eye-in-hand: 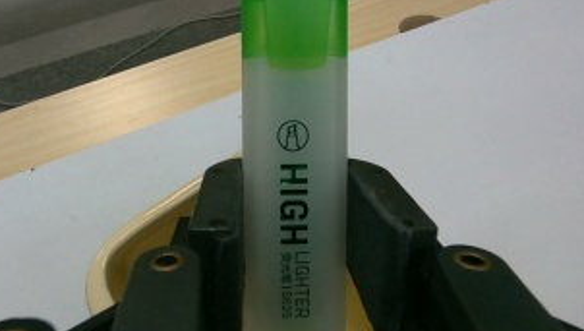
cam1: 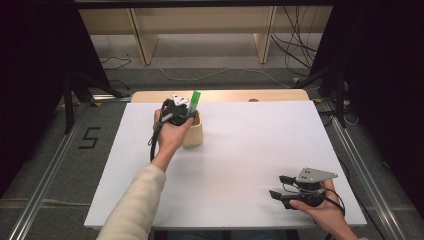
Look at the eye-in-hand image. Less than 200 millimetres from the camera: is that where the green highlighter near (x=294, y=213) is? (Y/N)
Y
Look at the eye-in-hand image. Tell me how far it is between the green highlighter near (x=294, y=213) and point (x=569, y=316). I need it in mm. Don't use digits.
Two hundred seven millimetres
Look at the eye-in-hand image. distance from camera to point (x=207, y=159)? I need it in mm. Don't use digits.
Two hundred eighty-four millimetres
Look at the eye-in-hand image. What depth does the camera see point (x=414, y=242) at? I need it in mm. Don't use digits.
Seventy-six millimetres
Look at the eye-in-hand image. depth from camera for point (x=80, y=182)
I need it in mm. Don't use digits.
Two hundred seventy millimetres
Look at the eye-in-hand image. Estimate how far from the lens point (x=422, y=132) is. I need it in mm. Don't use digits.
Three hundred one millimetres
